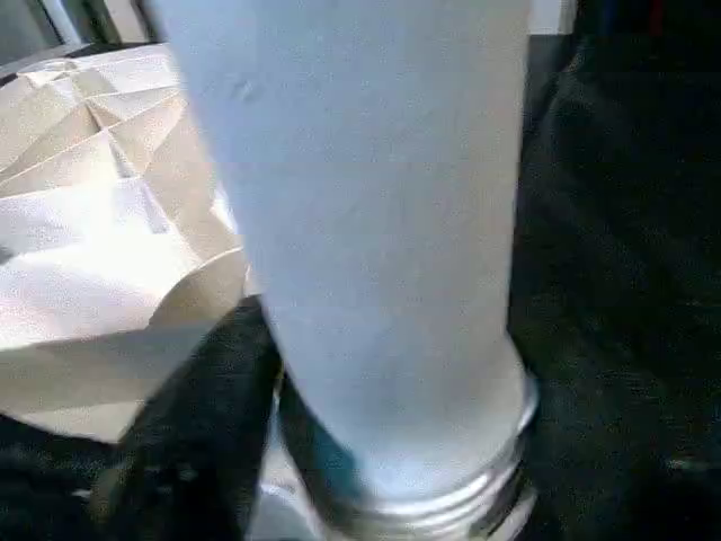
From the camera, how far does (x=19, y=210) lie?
298mm

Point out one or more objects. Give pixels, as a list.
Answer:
- upright leg [371, 227]
